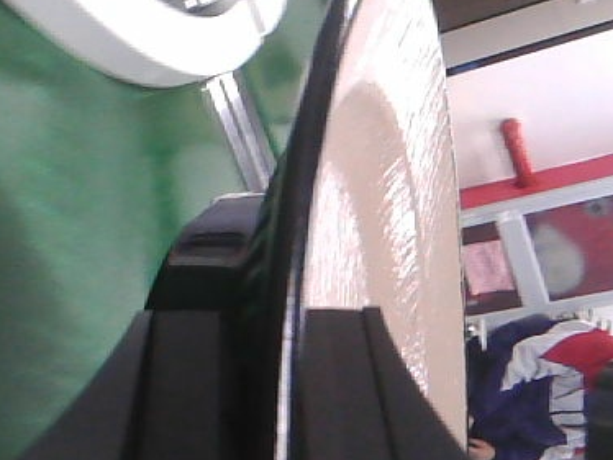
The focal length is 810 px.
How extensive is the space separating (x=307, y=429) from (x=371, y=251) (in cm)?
12.3

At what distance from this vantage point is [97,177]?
1.412 ft

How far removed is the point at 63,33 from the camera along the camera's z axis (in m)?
0.40

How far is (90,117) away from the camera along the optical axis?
43.3 centimetres

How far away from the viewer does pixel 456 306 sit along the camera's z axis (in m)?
0.28

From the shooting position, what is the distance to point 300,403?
96 millimetres

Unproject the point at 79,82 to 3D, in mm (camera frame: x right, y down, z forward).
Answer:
(-124, -80, 429)

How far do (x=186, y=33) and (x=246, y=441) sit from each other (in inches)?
16.59

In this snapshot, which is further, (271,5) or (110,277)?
(271,5)

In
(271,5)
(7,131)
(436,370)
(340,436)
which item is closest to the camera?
(340,436)

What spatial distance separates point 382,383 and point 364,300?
112 millimetres

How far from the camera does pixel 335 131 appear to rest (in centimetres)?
18.1

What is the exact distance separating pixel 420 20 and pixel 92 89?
0.28 meters

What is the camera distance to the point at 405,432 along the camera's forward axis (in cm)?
9.3

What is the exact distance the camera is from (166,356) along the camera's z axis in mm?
103

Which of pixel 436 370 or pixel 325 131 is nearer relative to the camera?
pixel 325 131

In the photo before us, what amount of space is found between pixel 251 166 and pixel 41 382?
336mm

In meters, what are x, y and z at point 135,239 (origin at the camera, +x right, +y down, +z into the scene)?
(-0.098, 0.006, 0.457)

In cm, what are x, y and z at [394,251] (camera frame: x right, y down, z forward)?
(2.4, 0.6, 22.7)

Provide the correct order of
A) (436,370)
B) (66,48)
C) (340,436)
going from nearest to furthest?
1. (340,436)
2. (436,370)
3. (66,48)

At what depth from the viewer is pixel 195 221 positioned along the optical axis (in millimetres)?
144
